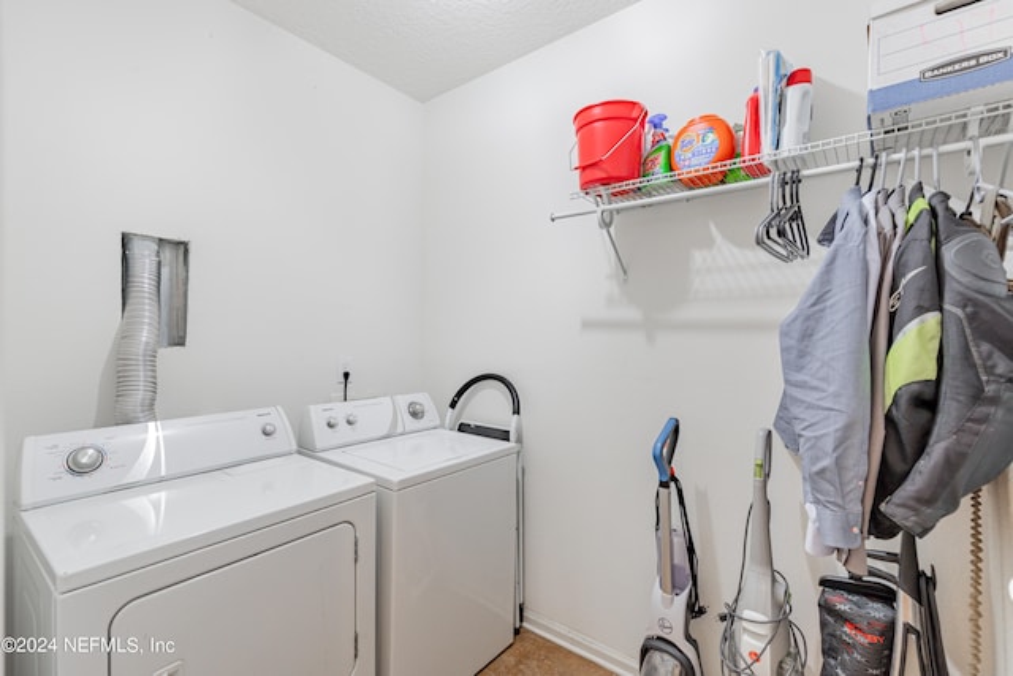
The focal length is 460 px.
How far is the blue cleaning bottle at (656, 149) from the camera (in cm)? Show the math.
Opposite edges: (656, 113), (656, 177)
True span: about 22.6 cm
Apparent span = 177 - 113 = 64 px
Depth = focal length * true span / apparent span = 460 * 22.6 / 64 = 162.4 cm
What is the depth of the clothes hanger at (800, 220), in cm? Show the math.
Opposite edges: (793, 172), (804, 258)
True span: about 27.3 cm
Apparent span = sqrt((804 - 793)^2 + (258 - 172)^2) = 87 px
Depth = focal length * true span / apparent span = 460 * 27.3 / 87 = 144.3 cm
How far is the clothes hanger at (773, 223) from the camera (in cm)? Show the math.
Opposite edges: (776, 172), (784, 263)
True span: about 26.1 cm
Apparent span = sqrt((784 - 776)^2 + (263 - 172)^2) = 91 px
Depth = focal length * true span / apparent span = 460 * 26.1 / 91 = 131.9 cm
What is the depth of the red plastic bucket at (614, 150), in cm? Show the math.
Opposite edges: (610, 100), (610, 185)
True span: about 29.4 cm
Apparent span = 185 - 100 = 85 px
Depth = focal length * true span / apparent span = 460 * 29.4 / 85 = 159.1 cm
